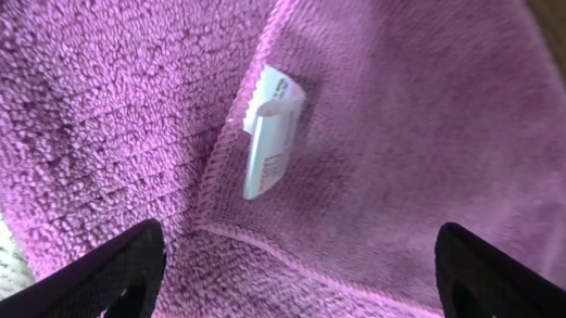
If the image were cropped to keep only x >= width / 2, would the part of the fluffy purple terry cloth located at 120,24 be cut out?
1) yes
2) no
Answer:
1)
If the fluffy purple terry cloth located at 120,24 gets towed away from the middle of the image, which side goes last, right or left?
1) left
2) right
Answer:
2)
